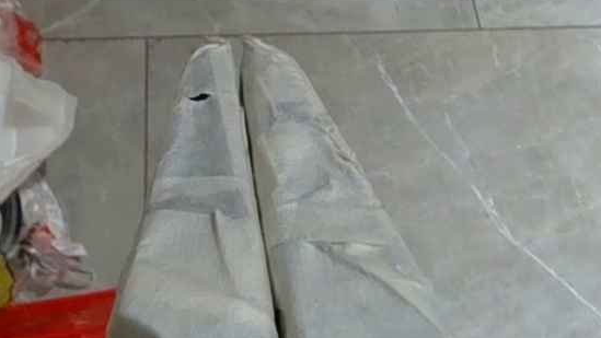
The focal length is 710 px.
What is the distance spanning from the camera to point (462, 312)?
30.54 inches

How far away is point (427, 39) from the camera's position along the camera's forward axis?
89.8 cm

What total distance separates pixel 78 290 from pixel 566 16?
2.222 ft

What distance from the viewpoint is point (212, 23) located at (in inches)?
34.21

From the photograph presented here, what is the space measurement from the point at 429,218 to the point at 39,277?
415mm

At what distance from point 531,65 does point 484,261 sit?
25.9 centimetres

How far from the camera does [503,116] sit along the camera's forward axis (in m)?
0.87

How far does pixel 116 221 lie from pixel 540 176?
471 millimetres

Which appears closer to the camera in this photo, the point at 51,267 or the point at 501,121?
the point at 51,267

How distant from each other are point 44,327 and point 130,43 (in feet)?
1.21

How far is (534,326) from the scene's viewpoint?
776mm

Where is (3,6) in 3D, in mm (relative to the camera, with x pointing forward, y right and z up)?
(750, -336, 184)

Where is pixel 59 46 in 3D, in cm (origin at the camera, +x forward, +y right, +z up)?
(82.6, -29.5, 14.9)

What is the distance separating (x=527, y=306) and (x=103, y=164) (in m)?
0.47

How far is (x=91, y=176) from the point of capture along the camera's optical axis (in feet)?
2.53

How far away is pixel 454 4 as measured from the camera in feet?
3.03

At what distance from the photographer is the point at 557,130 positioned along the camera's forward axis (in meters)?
0.87

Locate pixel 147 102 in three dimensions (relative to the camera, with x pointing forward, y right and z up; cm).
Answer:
(81.4, -18.1, 7.8)

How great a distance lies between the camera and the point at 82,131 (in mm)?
790
